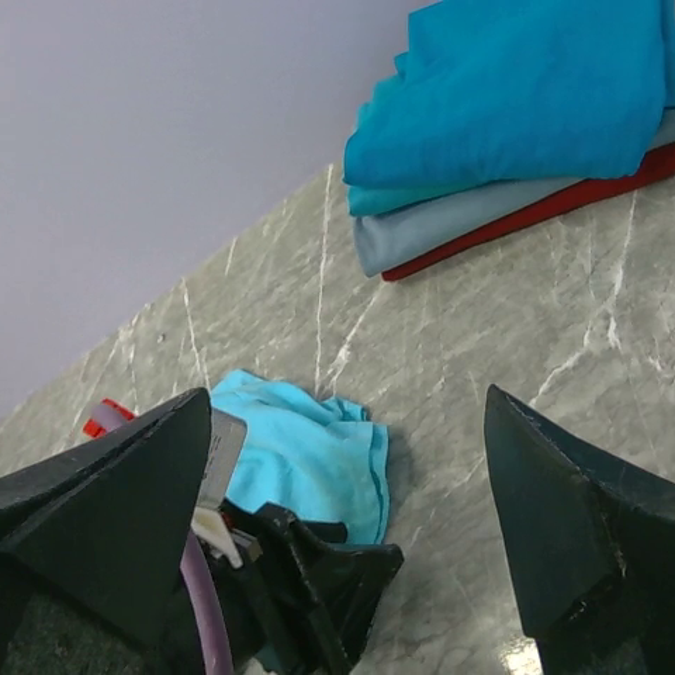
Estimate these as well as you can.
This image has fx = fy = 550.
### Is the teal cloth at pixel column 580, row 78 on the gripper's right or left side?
Right.

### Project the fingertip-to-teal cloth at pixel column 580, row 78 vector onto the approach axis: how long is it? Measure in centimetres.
25.9 cm.

